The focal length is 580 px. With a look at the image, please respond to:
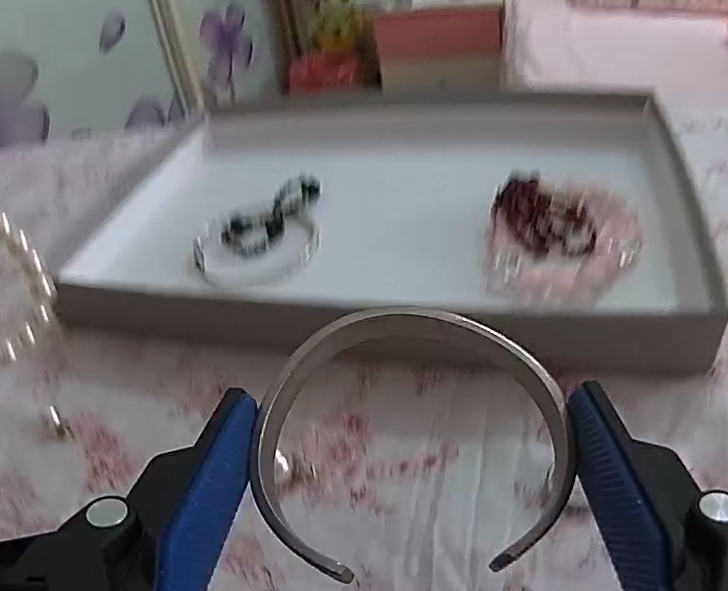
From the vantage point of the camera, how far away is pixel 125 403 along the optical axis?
9.67 inches

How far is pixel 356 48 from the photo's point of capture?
200.5 cm

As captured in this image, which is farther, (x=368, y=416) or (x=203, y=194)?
(x=203, y=194)

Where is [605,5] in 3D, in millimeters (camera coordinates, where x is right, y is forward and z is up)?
(714, 1467, 864)

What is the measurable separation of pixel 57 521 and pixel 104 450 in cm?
3.9

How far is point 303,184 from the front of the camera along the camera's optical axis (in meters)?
0.342

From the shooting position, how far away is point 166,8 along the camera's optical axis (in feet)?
4.599

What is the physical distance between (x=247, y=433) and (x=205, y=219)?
10.09 inches

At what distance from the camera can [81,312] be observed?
0.280 meters

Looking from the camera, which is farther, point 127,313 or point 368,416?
point 127,313

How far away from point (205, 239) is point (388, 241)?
10.8 cm

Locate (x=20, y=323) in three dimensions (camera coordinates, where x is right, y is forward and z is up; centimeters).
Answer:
(-20.9, 30.7, -2.1)

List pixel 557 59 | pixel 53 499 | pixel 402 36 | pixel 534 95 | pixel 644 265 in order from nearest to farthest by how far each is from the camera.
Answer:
pixel 53 499, pixel 644 265, pixel 534 95, pixel 557 59, pixel 402 36

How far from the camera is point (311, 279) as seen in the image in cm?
28.9

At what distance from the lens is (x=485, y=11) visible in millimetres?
1698

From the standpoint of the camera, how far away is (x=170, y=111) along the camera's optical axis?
152.7cm

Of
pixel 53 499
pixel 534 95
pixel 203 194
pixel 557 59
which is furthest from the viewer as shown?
pixel 557 59

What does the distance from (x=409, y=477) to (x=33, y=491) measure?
16.2 centimetres

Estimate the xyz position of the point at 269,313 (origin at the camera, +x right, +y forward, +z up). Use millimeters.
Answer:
(-38, 232, -8)

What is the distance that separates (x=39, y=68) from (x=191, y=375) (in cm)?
111.4

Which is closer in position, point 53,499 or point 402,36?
point 53,499

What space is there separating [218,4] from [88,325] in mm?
1710

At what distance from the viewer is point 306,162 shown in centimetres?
38.2
